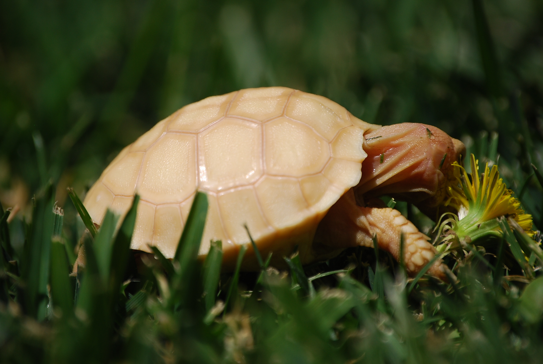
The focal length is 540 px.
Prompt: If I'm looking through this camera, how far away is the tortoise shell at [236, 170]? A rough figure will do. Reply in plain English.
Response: In this image, the depth of the tortoise shell at [236, 170] is roughly 11 centimeters.

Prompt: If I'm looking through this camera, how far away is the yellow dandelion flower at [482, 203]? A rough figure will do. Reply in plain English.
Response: In this image, the depth of the yellow dandelion flower at [482, 203] is roughly 11 centimeters.

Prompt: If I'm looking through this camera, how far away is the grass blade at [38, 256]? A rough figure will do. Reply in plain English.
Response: In this image, the depth of the grass blade at [38, 256] is roughly 10 centimeters.

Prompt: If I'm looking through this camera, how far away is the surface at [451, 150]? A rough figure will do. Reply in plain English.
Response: In this image, the depth of the surface at [451, 150] is roughly 12 centimeters.

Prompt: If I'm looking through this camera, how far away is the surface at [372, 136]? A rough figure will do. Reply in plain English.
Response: In this image, the depth of the surface at [372, 136] is roughly 12 centimeters.

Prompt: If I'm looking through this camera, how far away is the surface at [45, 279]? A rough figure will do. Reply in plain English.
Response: In this image, the depth of the surface at [45, 279] is roughly 10 centimeters.

